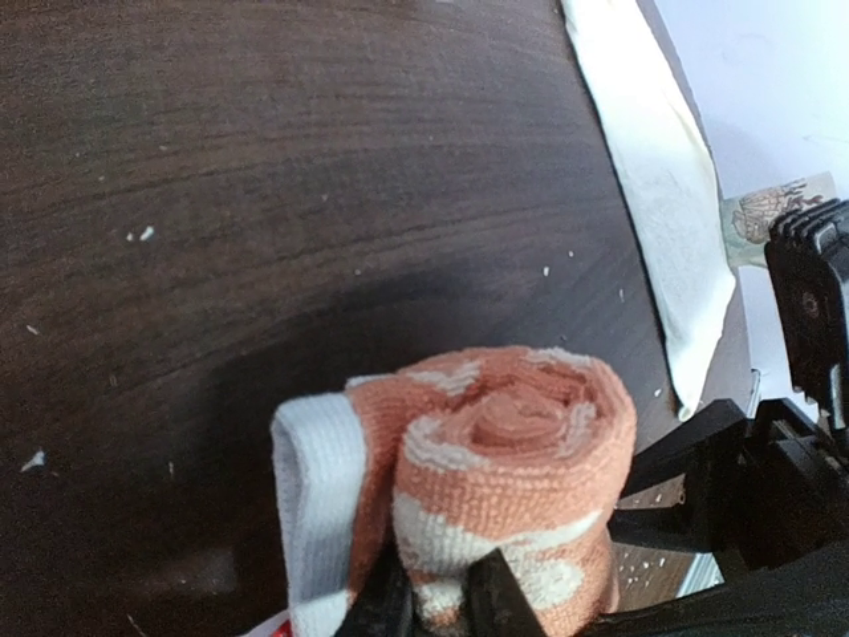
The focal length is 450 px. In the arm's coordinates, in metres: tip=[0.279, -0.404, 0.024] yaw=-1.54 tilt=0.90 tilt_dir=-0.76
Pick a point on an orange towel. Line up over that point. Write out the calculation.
Orange towel: pixel (502, 447)
Spot straight below the gripper: (394, 545)
Gap right in the image ≈ -0.010 m (measured in the arm's xy plane; from this camera angle, the point appears right of the landing spot)
Gap up in the image ≈ 0.030 m
Image right, in the arm's axes = (cos(yaw), sin(yaw)) = (cos(-1.54), sin(-1.54)) = (0.031, -1.000)
Image up, in the arm's axes = (-sin(yaw), cos(yaw)) = (1.000, 0.031)
Move = gap right × image right + gap up × image up = -0.010 × (0.031, -1.000) + 0.030 × (1.000, 0.031) = (0.030, 0.011) m
New position = tip + move = (0.279, -0.404) + (0.030, 0.011) = (0.309, -0.393) m
Distance to move = √(0.030² + 0.011²) = 0.032 m
Lined up before the move (within 0.02 m)? 0.032 ≥ 0.02, so no
